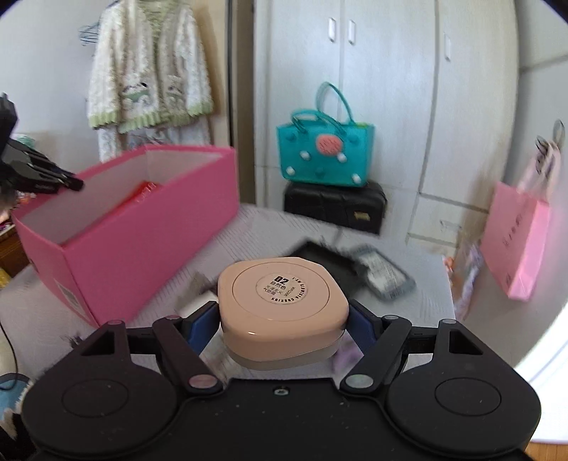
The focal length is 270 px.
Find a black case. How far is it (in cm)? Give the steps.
Location: (334, 206)
Edges: (286, 187), (385, 210)
Span in pixels = sqrt((385 - 286)^2 + (210 - 187)^2) = 102 px
Actual span: about 34.8 cm
Distance = focal length * actual span / span in pixels = 270 * 34.8 / 102 = 92.1 cm
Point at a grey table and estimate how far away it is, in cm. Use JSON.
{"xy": [419, 312], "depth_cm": 25.4}
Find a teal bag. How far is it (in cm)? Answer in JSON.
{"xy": [325, 156], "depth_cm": 82.8}
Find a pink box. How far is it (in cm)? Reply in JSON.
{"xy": [149, 227], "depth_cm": 24.9}
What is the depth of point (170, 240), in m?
0.28
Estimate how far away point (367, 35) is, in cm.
68.6
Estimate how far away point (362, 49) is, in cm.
72.4
